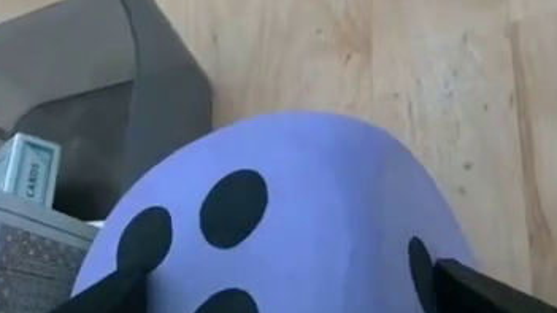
[request] distance from camera to pixel (540, 266)?
[reply] 0.118 m.
[request] Depth ordering question: pixel (273, 177) in front of pixel (421, 30) relative to the camera?
[reply] Yes.
[request] What depth does the camera see pixel (34, 239) at?
[reply] 0.121 m.
[request] how far away is pixel (419, 205) from the camera in this shot
[reply] 0.102 m.
[request] Find the distance between pixel (221, 19) and the camera.
[reply] 0.165 m.
[request] Please tell me the depth of pixel (468, 248) as seen from the camera.
[reply] 0.119 m.
[request] How far do you reckon pixel (34, 239) is from pixel (421, 30)?
[reply] 0.113 m.
[request] Based on this photo, what's the distance between pixel (468, 248) and pixel (419, 205)?
[reply] 0.026 m.
